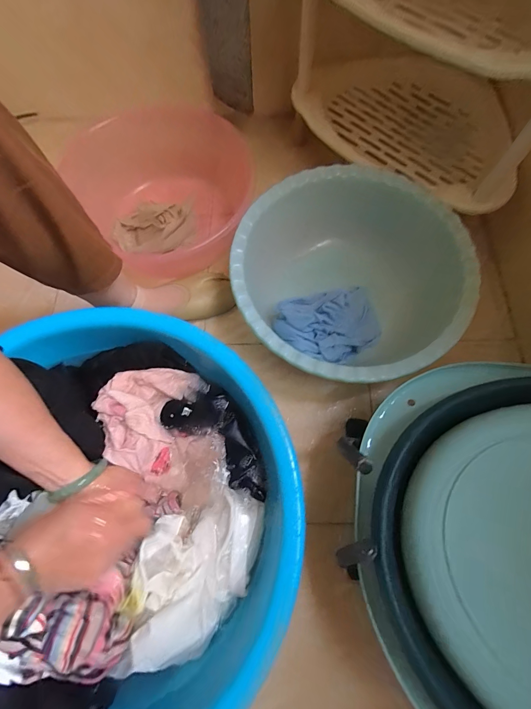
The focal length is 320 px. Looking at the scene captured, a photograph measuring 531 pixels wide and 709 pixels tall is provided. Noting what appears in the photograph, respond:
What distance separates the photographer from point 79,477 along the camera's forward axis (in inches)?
14.27

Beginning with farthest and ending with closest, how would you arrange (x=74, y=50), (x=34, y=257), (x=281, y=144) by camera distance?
1. (x=281, y=144)
2. (x=74, y=50)
3. (x=34, y=257)

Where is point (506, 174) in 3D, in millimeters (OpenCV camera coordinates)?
(379, -282, 496)

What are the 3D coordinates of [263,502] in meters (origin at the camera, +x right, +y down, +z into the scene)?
(-0.002, 0.192, 0.411)

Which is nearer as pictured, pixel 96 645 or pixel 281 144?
pixel 96 645

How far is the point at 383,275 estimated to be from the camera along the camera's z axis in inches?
22.99

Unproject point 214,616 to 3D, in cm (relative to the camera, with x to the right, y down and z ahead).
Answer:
(-6.1, 30.9, 37.2)

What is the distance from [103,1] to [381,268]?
72.1 cm

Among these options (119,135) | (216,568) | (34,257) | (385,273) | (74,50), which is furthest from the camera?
(119,135)

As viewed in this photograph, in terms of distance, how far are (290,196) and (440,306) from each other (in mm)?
324

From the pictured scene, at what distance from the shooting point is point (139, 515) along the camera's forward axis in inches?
14.25

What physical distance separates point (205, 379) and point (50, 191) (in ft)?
0.91

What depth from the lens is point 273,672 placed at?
16.97 inches

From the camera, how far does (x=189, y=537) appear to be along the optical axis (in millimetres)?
401

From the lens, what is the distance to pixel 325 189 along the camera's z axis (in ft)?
1.81

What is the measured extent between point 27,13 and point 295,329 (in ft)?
2.62

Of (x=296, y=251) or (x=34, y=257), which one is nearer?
(x=34, y=257)

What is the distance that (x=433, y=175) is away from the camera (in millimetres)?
603

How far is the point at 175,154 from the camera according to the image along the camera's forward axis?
0.73 meters

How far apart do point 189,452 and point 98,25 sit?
834 mm

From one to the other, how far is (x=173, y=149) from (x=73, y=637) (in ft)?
2.85

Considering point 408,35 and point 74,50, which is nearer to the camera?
point 408,35

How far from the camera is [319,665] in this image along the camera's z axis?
42.6 cm
